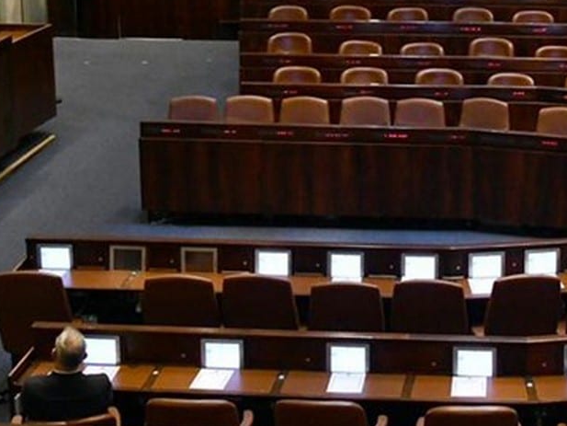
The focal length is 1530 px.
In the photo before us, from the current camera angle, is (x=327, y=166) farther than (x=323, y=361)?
Yes

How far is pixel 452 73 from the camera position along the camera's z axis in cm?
1426

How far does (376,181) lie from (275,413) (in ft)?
17.8

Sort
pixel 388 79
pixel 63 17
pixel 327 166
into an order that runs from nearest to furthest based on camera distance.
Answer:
pixel 327 166, pixel 388 79, pixel 63 17

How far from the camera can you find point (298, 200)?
12684 millimetres

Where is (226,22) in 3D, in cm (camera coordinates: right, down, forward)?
(-77, -256, 2064)

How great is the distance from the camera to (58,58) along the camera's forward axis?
19069mm

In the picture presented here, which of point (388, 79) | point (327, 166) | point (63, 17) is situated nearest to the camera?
point (327, 166)

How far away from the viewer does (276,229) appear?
12.7 metres

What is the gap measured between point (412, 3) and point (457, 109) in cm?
412

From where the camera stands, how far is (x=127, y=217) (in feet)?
42.1

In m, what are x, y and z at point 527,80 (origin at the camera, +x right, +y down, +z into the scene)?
(2.24, -1.21, 14.06)

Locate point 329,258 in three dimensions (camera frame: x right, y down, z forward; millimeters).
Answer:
(287, 281, 9558)

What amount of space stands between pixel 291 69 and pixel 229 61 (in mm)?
4686

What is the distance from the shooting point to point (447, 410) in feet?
23.5

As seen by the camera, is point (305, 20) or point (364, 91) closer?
point (364, 91)

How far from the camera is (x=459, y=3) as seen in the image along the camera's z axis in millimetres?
17443

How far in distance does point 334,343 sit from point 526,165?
15.4ft

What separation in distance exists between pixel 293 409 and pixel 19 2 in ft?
46.8

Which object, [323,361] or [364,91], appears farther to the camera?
[364,91]

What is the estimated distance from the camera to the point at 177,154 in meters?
12.6

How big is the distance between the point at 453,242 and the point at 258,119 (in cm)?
203

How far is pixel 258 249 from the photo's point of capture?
31.4ft
